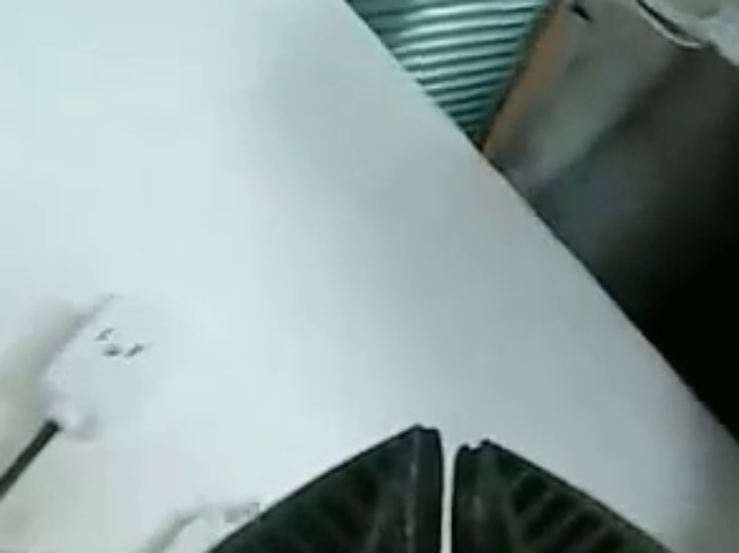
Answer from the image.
Operator: In this picture, how far from the camera is point 374,347?
A: 23 centimeters B: 69 centimeters C: 48 centimeters D: 33 centimeters
Robot: C
Operator: Of point 39,84 and point 359,448, which is a longer way from the camera?
A: point 39,84 B: point 359,448
Robot: A
Operator: does point 591,127 sit further than 28 centimeters away from the lens
A: Yes B: No
Robot: A
Operator: So how far is point 3,59 from point 591,127?
A: 101 centimeters B: 26 centimeters C: 52 centimeters
Robot: B
Operator: What distance separates point 39,84 from point 374,347?
A: 29 centimeters B: 19 centimeters C: 69 centimeters D: 44 centimeters
Robot: B
Operator: Tell me the distance from the viewpoint to point 450,271.
A: 28 centimeters B: 53 centimeters
Robot: B
Operator: For this image, determine the depth of point 3,59.
A: 90 centimeters B: 52 centimeters C: 30 centimeters
Robot: B
